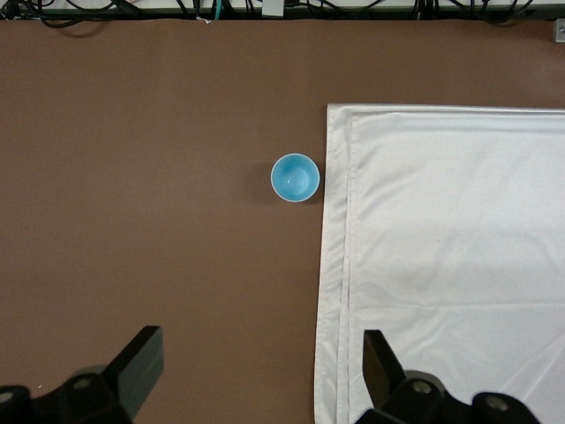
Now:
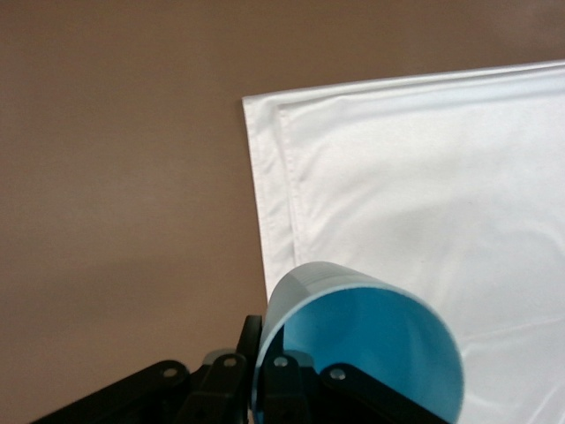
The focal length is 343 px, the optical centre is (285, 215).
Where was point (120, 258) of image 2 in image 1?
[224, 201]
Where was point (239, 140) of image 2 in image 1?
[320, 132]
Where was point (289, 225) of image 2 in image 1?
[345, 198]
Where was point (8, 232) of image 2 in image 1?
[154, 171]
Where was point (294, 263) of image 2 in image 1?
[344, 225]
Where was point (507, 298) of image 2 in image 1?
[500, 280]
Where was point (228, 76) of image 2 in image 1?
[319, 88]
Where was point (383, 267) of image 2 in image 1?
[409, 239]
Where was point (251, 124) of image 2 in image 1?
[330, 123]
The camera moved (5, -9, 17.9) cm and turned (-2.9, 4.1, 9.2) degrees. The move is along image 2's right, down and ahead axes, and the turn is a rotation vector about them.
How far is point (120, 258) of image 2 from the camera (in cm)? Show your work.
Same point in image 1: (224, 201)
Lens distortion: small
Without the rotation = (224, 201) rotated by (2.9, -4.1, -9.2) degrees = (195, 195)
Disparity in x = 195 - 120 = 75 px
Pixels from centre = 195 - 285 = -90 px
Depth = (focal length × move right - pixels from centre × move ahead) / disparity = (343 × 5 - (-90) × 17.9) / 75 = (1715 - (-1611)) / 75 = 3326 / 75 = 44.3 cm
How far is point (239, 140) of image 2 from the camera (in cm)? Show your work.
Same point in image 1: (320, 132)
Lens distortion: small
Without the rotation = (320, 132) rotated by (2.9, -4.1, -9.2) degrees = (281, 111)
Disparity in x = 281 - 239 = 42 px
Pixels from centre = 281 - 285 = -4 px
Depth = (focal length × move right - pixels from centre × move ahead) / disparity = (343 × 5 - (-4) × 17.9) / 42 = (1715 - (-71.6)) / 42 = 1786.6 / 42 = 42.5 cm
